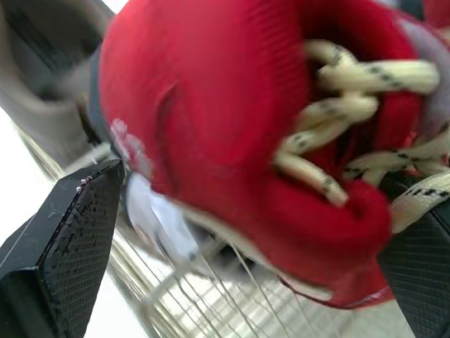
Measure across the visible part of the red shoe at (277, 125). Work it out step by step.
Real size ≈ 5.8 cm
Endpoints: (200, 223), (375, 2)
Size in the image = sqrt((375 - 200)^2 + (223 - 2)^2) = 282 px
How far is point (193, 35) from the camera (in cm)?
6.2
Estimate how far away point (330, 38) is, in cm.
6.7
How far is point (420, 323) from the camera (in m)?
0.07
